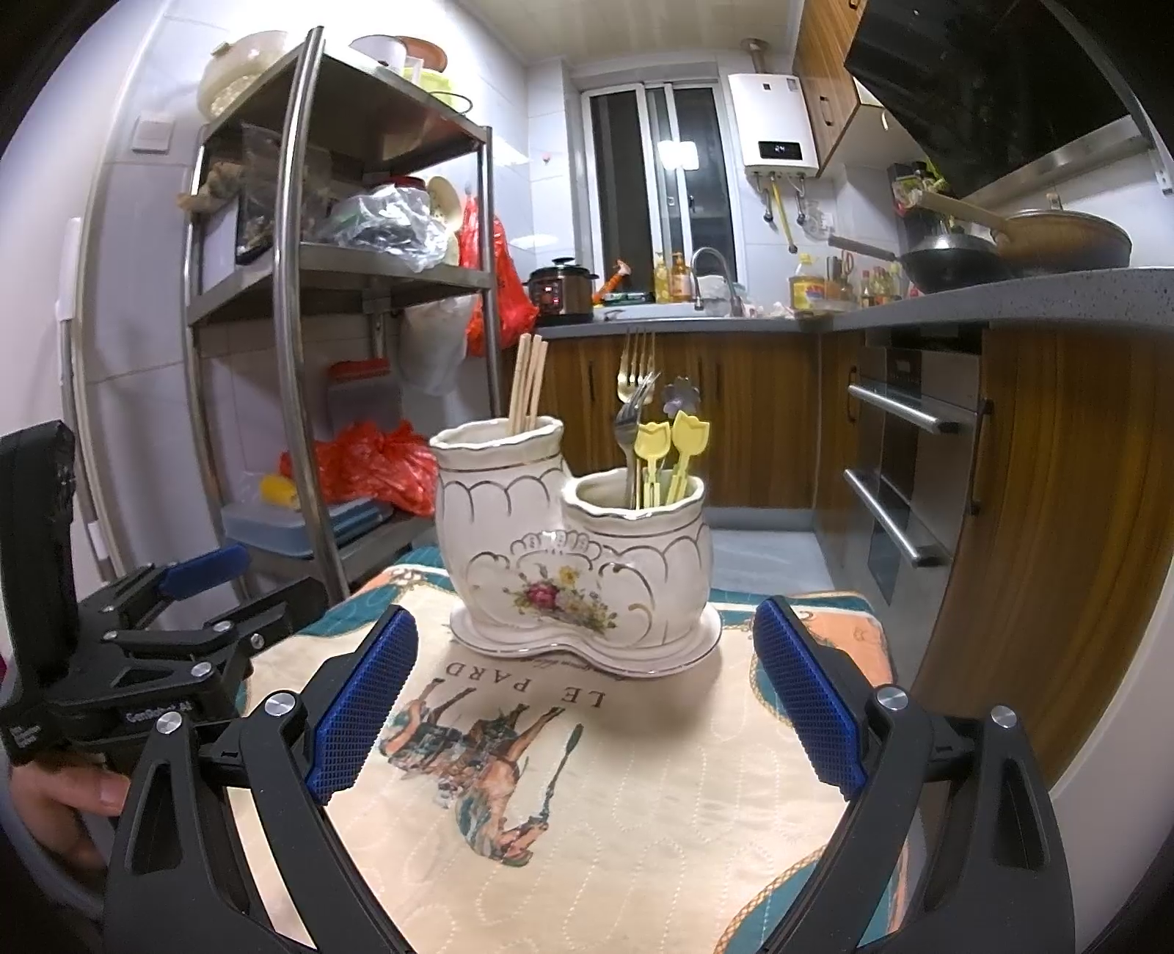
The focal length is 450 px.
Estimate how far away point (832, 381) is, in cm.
125.4
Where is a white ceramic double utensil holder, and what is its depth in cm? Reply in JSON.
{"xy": [580, 544], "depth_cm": 24.1}
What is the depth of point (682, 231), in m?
2.000
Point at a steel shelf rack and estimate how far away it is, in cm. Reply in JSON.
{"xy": [294, 331], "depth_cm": 45.0}
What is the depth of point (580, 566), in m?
0.240
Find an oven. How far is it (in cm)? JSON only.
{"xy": [903, 470], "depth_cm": 70.0}
